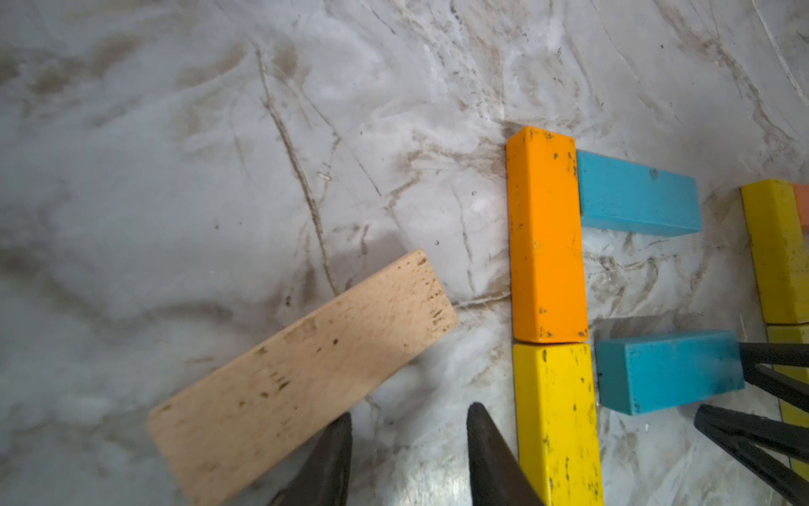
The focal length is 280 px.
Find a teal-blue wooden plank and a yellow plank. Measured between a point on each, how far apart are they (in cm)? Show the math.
Teal-blue wooden plank: pixel (675, 370), depth ≈ 13.5 cm
Yellow plank: pixel (557, 429), depth ≈ 11.0 cm
Gap across the image ≈ 7.1 cm
Depth gap = 13.5 - 11.0 = 2.5 cm
Straight-line distance = √(gap across the image² + depth gap²) = √(7.1² + 2.5²) = 7.5 cm
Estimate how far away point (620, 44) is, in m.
0.176
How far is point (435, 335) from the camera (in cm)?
9.8
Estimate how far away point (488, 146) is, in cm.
13.3
